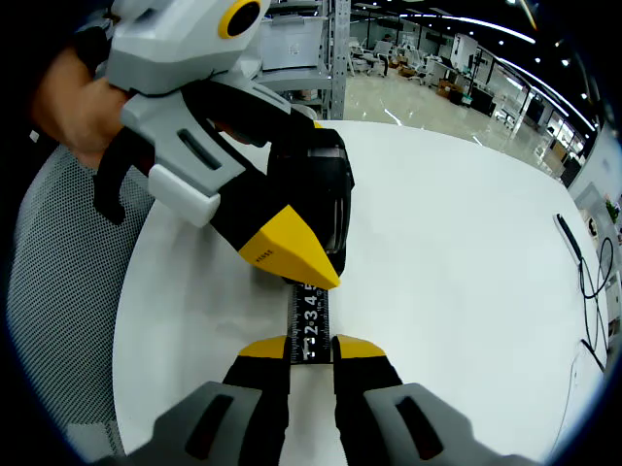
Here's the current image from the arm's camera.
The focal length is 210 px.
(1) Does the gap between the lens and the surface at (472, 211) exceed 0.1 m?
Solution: Yes.
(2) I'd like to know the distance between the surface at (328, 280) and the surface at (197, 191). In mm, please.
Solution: 69 mm.
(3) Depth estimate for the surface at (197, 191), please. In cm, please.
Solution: 6.8 cm.
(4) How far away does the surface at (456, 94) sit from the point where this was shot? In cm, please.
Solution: 246.2 cm.
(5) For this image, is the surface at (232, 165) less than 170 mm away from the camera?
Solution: Yes.
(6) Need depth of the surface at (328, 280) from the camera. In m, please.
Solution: 0.096 m.
